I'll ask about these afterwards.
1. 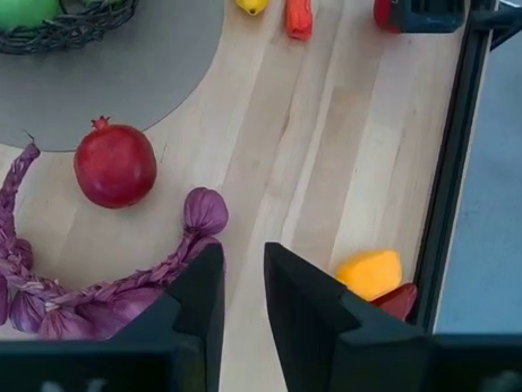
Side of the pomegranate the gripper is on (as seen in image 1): right
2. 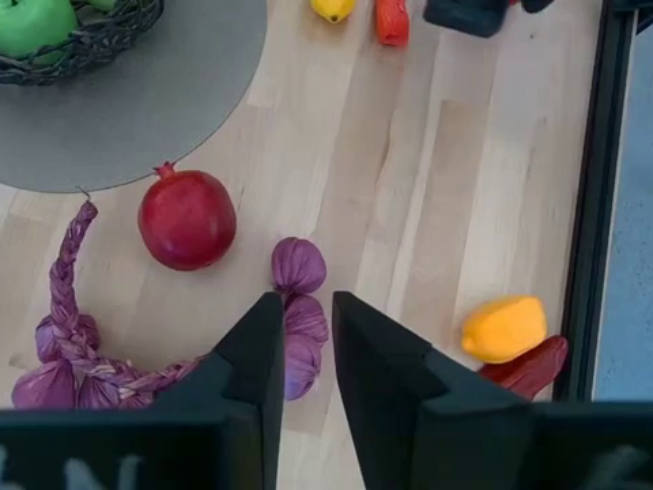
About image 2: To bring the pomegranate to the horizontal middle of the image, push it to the right.
